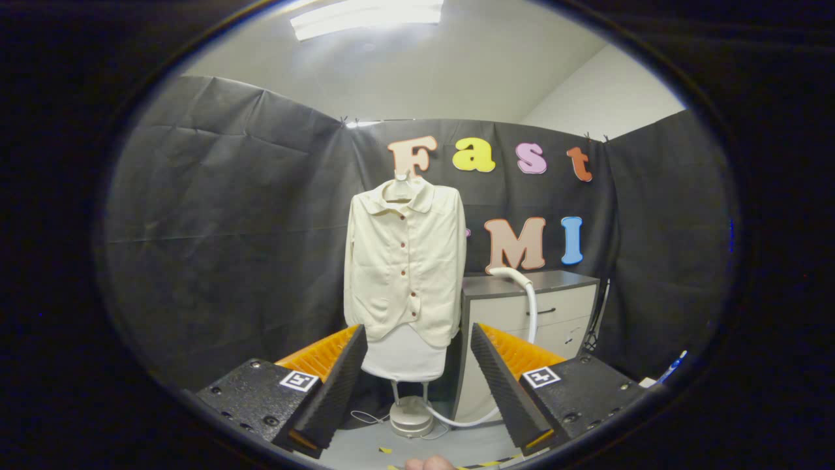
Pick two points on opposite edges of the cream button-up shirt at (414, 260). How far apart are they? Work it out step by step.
Real span ≈ 41.5 cm
Edge pixels: (345, 255), (463, 265)
Span in the image = √((463 - 345)² + (265 - 255)²) = 118 px
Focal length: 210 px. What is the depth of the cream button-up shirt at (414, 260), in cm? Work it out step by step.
Distance from the camera = focal length × real span / span in the image = 210 × 41.5 / 118 = 73.9 cm
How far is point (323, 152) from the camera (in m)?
0.87
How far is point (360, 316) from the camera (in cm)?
68.3
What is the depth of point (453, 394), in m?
0.67
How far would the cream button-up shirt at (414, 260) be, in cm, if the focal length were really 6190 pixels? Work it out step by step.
Distance from the camera = focal length × real span / span in the image = 6190 × 41.5 / 118 = 2177.0 cm
